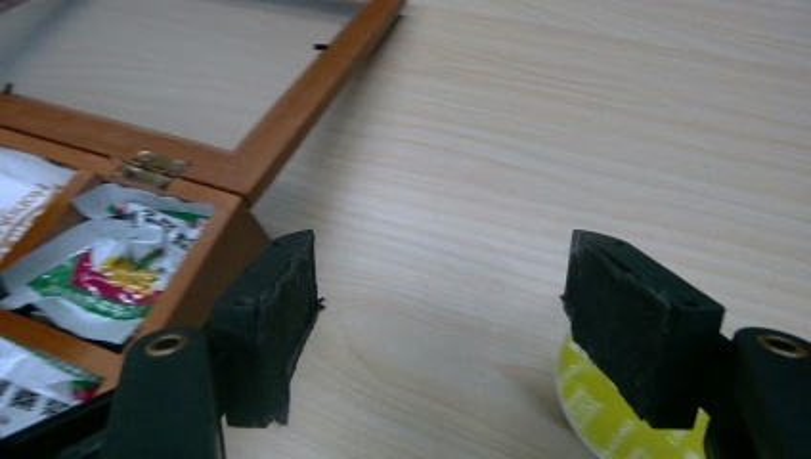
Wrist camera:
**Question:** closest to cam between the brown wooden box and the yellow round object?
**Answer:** the yellow round object

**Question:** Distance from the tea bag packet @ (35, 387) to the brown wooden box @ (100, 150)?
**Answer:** about 91 mm

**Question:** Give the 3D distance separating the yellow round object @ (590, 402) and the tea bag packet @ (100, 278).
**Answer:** about 169 mm

